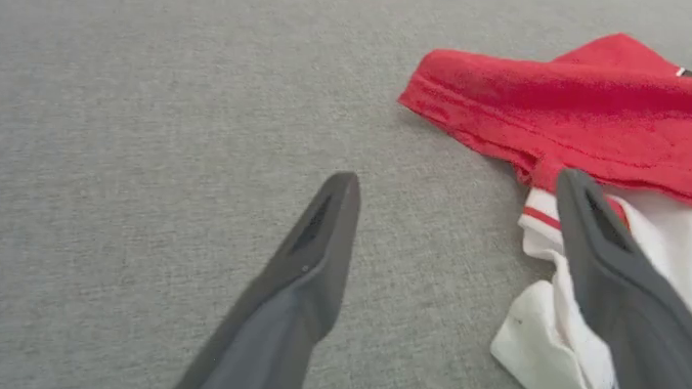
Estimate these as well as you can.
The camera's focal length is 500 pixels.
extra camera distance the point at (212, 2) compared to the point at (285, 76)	2.5 inches
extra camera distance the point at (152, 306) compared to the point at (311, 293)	3.6 inches
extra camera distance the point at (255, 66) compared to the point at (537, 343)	4.7 inches
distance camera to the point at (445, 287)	7.1 inches
